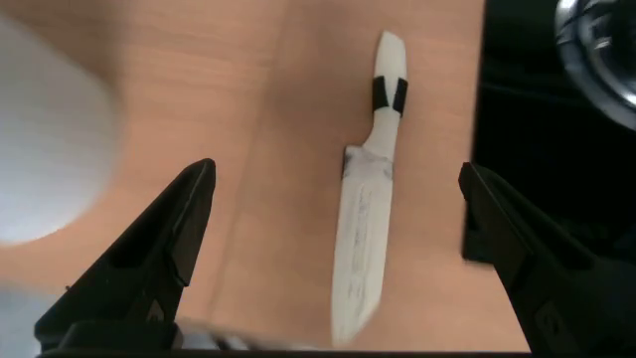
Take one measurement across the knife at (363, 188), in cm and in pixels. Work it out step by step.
Real span ≈ 4.1 cm
Opposite edges: (342, 186), (392, 192)
Span in the image = √((392 - 342)² + (192 - 186)²) = 50 px
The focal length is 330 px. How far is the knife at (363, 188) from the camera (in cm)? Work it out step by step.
Distance = focal length · real span / span in the image = 330 · 4.1 / 50 = 27.1 cm
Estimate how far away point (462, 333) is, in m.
0.25
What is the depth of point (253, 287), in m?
0.26
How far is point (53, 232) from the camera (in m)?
0.27
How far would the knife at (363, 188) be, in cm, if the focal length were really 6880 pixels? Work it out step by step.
Distance = focal length · real span / span in the image = 6880 · 4.1 / 50 = 564.2 cm
